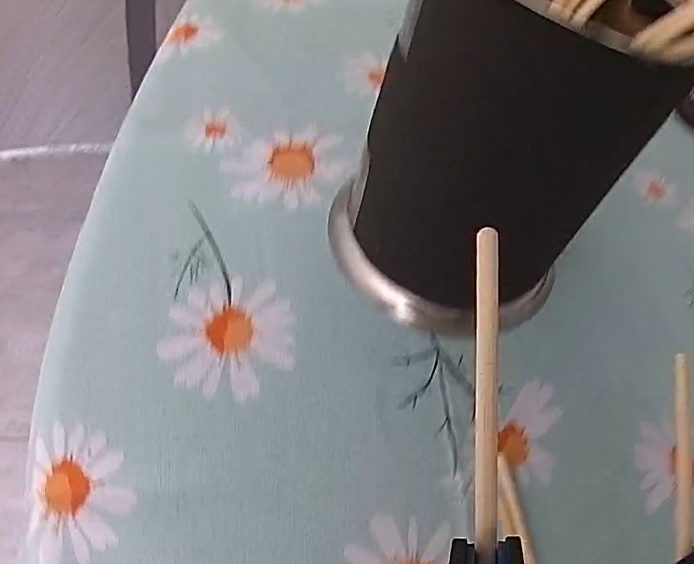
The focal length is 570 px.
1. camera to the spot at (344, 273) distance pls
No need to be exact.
The spot at (344, 273) sits about 27 centimetres away.
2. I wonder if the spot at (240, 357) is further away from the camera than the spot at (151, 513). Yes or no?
Yes.
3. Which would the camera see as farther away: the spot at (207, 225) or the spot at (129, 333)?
The spot at (207, 225).
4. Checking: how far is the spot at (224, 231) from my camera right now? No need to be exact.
Its depth is about 28 centimetres.
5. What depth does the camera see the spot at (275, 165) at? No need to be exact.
That's 31 centimetres.
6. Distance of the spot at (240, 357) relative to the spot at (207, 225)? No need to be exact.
Looks like 8 centimetres.
